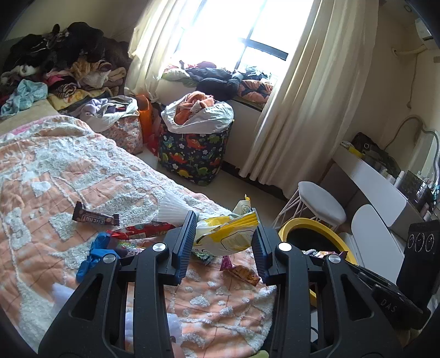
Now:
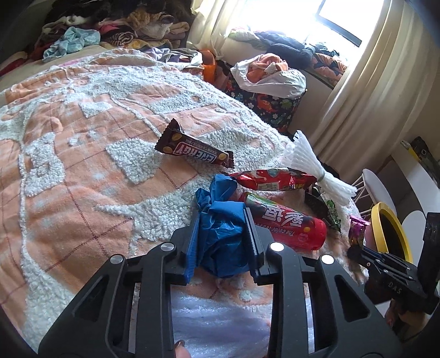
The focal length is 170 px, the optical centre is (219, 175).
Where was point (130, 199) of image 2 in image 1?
[62, 248]
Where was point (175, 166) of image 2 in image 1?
[83, 228]
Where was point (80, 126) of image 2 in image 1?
[34, 204]
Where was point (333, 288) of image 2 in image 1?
on the gripper
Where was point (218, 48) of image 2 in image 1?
[153, 91]
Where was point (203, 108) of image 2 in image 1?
[106, 179]
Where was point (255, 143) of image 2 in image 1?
[139, 203]
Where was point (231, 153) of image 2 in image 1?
[117, 215]
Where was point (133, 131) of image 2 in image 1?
[62, 207]
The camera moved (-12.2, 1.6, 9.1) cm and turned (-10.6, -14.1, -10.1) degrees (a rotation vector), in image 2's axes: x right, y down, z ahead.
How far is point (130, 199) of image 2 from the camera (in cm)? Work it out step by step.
In image 1: (62, 248)
Lens distortion: too large to triangulate
Depth ≈ 11.2 cm
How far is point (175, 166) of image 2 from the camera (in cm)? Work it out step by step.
In image 1: (83, 228)
Lens distortion: too large to triangulate
Depth ≈ 14.9 cm
